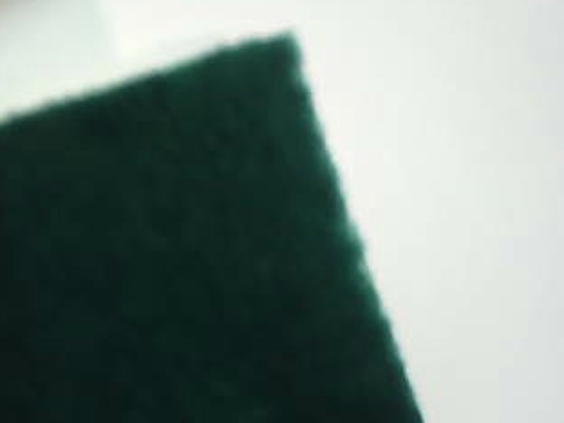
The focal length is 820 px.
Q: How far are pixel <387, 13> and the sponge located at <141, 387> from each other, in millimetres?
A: 95 millimetres
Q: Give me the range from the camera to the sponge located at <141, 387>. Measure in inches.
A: 4.8 inches
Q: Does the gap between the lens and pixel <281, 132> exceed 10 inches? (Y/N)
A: N
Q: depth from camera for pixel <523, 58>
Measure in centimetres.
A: 19.9 centimetres
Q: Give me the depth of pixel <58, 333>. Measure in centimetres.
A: 11.6 centimetres
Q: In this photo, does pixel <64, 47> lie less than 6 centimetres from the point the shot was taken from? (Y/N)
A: N
